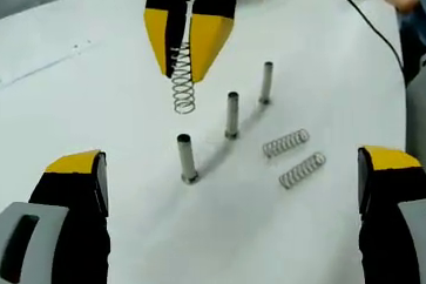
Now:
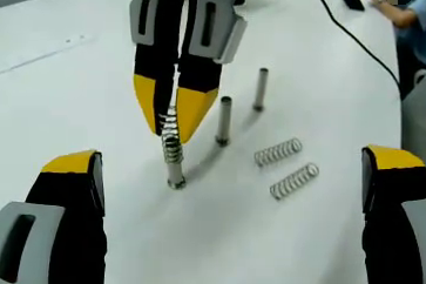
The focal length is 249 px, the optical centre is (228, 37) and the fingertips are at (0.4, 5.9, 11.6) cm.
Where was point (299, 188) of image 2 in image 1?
[307, 176]
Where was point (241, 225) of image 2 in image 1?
[252, 216]
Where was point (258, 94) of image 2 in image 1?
[264, 88]
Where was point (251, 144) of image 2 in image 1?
[260, 137]
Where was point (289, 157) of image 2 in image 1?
[296, 147]
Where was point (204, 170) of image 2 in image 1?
[216, 164]
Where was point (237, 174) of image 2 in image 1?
[247, 166]
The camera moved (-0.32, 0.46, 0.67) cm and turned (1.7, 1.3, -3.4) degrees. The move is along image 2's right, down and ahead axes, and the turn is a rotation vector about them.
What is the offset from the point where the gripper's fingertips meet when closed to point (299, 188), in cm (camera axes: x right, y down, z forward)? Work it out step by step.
Same point in image 1: (307, 176)
Lens distortion: too large to triangulate
Depth ≈ 20.1 cm
Right of the camera ≈ 6.8 cm
Down from the camera ≈ 14.5 cm
Offset = (right, down, depth) − fingertips = (6.8, 14.5, 20.1) − (0.4, 5.9, 11.6) = (6.4, 8.6, 8.5) cm
Between the fingers? no
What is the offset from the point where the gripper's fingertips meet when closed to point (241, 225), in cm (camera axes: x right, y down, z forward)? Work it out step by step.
Same point in image 1: (252, 216)
Lens distortion: too large to triangulate
Depth ≈ 16.2 cm
Right of the camera ≈ 1.1 cm
Down from the camera ≈ 15.6 cm
Offset = (right, down, depth) − fingertips = (1.1, 15.6, 16.2) − (0.4, 5.9, 11.6) = (0.7, 9.7, 4.6) cm
Between the fingers? no
